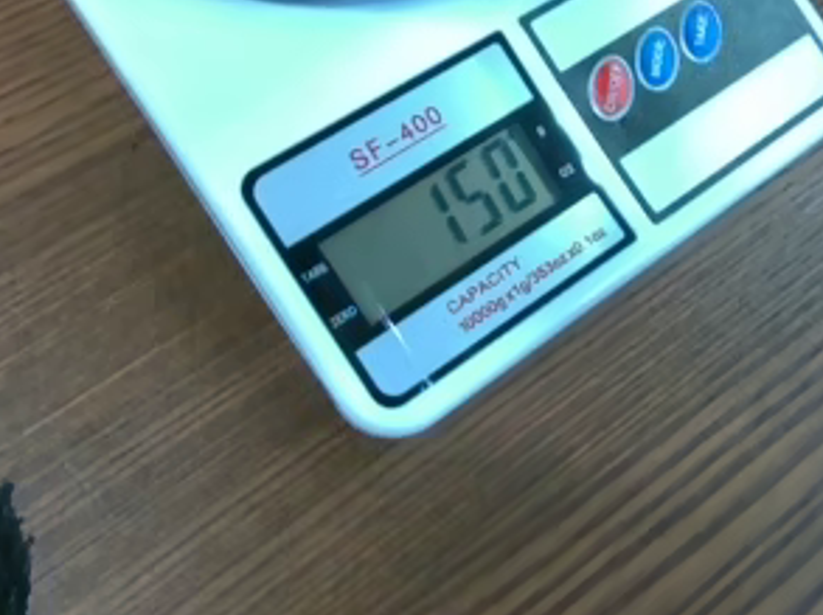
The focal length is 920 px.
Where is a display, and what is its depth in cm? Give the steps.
Location: (473, 200)
Opposite edges: (346, 285), (535, 159)
Span in the image = √((535 − 346)² + (285 − 159)²) = 227 px
True span ≈ 5.1 cm
Depth = focal length × true span / span in the image = 920 × 5.1 / 227 = 20.7 cm
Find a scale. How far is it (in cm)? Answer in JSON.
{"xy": [464, 113], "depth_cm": 19.9}
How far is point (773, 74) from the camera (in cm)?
22.3
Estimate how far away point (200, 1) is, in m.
0.19
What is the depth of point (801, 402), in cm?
22.0
